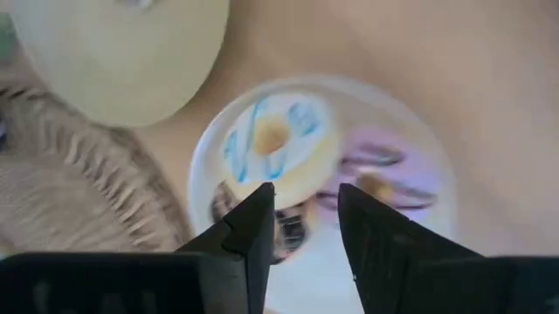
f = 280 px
Input: ok so the surface at column 392, row 144 and the surface at column 69, row 221, which one is further away from the camera in this shot
Answer in a sentence.
Output: Comparing the surface at column 392, row 144 with the surface at column 69, row 221, the object at greater depth is the surface at column 69, row 221.
Input: distance from camera to the surface at column 410, row 204? Answer in a sentence.
Output: The surface at column 410, row 204 is at a depth of 0.184 meters.
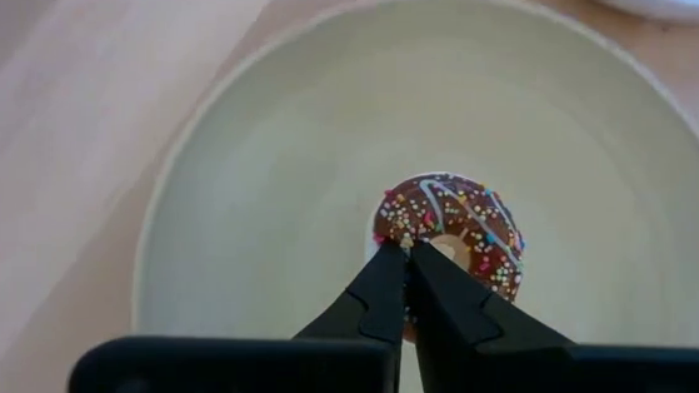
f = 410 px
Input: ok so the surface at column 493, row 149 and the surface at column 196, row 175, which one is further away from the camera in this shot
Answer in a sentence.
Output: Comparing the surface at column 493, row 149 with the surface at column 196, row 175, the object at greater depth is the surface at column 493, row 149.
Input: distance from camera to the surface at column 377, row 164? Answer in a sentence.
Output: The surface at column 377, row 164 is at a depth of 0.147 meters.
